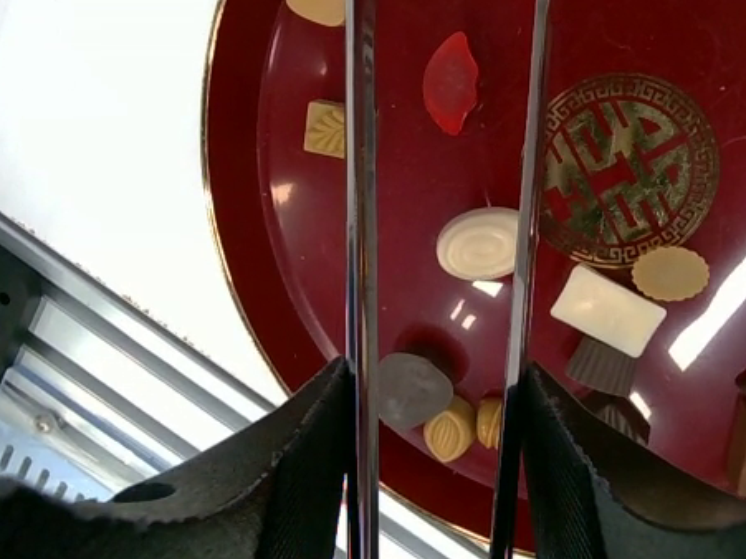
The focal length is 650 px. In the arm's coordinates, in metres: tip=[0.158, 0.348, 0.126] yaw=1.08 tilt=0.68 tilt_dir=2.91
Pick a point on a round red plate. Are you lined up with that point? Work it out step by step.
Round red plate: pixel (693, 12)
Where the gripper would land if lowered straight down: (497, 287)
Offset right in the image ~ 0.064 m
Offset up in the image ~ 0.098 m
Image right, in the arm's axes = (cos(yaw), sin(yaw)) = (cos(1.08), sin(1.08)) = (0.471, 0.882)
Image up, in the arm's axes = (-sin(yaw), cos(yaw)) = (-0.882, 0.471)
Move = offset right * image right + offset up * image up = 0.064 * (0.471, 0.882) + 0.098 * (-0.882, 0.471) = (-0.056, 0.103) m
Goal = tip + move = (0.158, 0.348) + (-0.056, 0.103) = (0.102, 0.451) m
Length of the move = sqrt((-0.056)**2 + 0.103**2) = 0.117 m
Lined up (within 0.02 m)? 0.117 >= 0.02, so no
